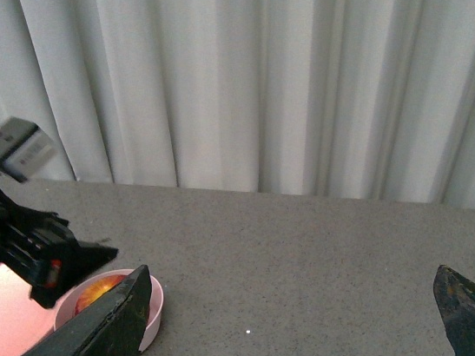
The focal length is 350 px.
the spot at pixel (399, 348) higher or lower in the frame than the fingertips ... lower
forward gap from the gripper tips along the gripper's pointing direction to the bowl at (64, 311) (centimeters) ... 20.3
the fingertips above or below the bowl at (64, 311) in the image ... above
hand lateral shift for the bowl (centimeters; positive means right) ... -23.4
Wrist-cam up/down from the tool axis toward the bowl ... down
